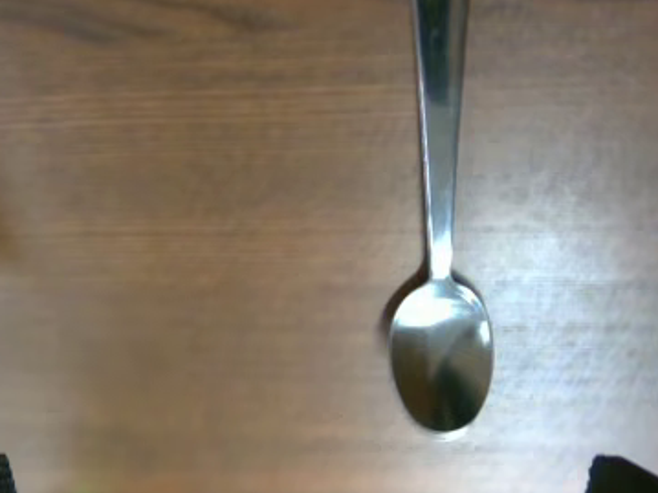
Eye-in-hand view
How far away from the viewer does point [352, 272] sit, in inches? 9.2 in.
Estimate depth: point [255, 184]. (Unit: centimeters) 21.6 cm.
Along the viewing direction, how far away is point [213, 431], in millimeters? 289 mm.
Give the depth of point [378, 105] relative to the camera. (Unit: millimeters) 199 mm.
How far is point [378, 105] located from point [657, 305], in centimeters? 13.6 cm.
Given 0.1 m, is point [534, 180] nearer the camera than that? No.
